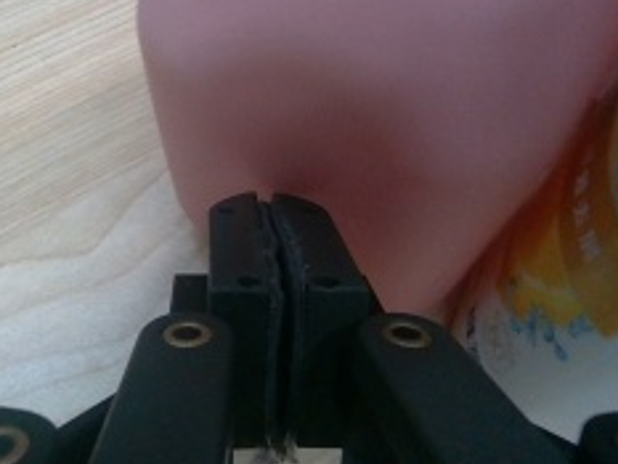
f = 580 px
Tell me how far it is between point x=51, y=338 and point x=444, y=88. Answer in cm. A rough figure will do. Leave out the unit.

10

Could you estimate how far the pink bottle at x=391, y=80 is from the camera in cm? A rough figure will do. Leave out the unit.

10

More than 20 cm between the camera and point x=428, y=338?

no

Which of point x=120, y=186 and point x=51, y=338 is at the front, depth-wise?

point x=51, y=338

Camera-to-point x=301, y=295 range in cm? A rough figure will do. Leave out the unit.

8

Measure point x=120, y=186 to the pink bottle at x=391, y=80, straight line. Answer in cm. A rough figure will do. Leave out the unit.

8

Distance of point x=364, y=149 from the lens in cm? A rough figure will do. Leave out the unit.

11

